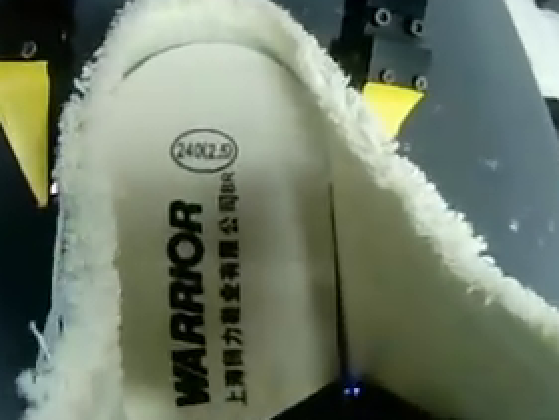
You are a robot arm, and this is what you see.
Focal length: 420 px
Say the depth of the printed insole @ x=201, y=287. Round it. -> 10 centimetres
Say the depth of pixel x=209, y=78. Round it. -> 11 centimetres
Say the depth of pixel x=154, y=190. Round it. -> 11 centimetres
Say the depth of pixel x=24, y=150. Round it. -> 9 centimetres
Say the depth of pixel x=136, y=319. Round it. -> 10 centimetres
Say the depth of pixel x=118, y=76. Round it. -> 10 centimetres
